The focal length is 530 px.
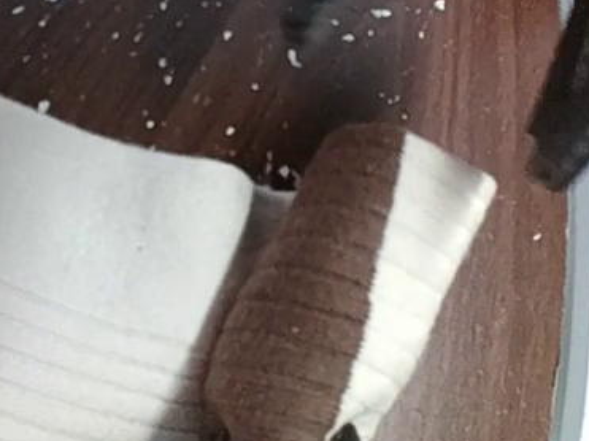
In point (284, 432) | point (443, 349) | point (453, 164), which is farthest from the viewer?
point (443, 349)

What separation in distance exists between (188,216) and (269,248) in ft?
0.067

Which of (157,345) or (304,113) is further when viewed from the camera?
(304,113)

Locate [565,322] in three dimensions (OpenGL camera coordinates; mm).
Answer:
(87, -34, -155)

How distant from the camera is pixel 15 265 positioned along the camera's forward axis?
9.3 centimetres

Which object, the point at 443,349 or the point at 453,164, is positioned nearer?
the point at 453,164

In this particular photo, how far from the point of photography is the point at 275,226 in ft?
0.365

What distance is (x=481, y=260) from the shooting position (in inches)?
5.97

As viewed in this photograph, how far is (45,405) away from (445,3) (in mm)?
193

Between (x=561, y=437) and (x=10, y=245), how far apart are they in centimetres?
15.5

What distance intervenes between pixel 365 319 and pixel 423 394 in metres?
0.054

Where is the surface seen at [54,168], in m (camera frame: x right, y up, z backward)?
(-0.050, 0.010, -0.104)

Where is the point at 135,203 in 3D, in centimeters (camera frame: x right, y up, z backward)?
(-3.3, 0.3, -10.7)

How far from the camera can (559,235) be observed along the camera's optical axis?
16.8 centimetres

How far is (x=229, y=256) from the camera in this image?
0.107 m

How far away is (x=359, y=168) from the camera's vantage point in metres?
0.096

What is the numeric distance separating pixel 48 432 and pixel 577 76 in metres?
0.116

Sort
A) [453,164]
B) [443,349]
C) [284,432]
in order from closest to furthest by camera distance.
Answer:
1. [284,432]
2. [453,164]
3. [443,349]

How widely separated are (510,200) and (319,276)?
102 mm

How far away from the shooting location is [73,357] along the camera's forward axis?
0.299 ft

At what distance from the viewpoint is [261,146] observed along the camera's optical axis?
14.1cm

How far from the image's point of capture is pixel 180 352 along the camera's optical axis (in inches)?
3.86

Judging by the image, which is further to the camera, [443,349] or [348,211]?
[443,349]
